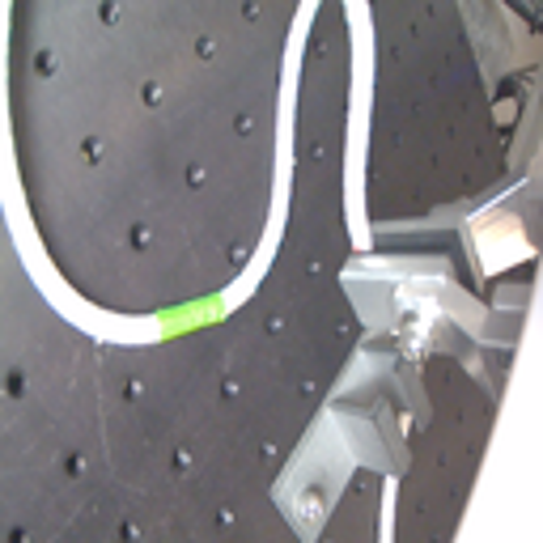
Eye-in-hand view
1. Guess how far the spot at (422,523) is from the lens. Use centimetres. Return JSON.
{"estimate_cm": 21.4}
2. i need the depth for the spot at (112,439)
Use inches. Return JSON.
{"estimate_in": 4.8}
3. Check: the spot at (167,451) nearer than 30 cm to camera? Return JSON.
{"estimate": true}
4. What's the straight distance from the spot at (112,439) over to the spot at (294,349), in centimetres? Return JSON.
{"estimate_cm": 7.1}
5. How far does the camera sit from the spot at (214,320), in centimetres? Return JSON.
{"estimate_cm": 14.0}
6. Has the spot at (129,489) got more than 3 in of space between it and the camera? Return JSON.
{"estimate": true}
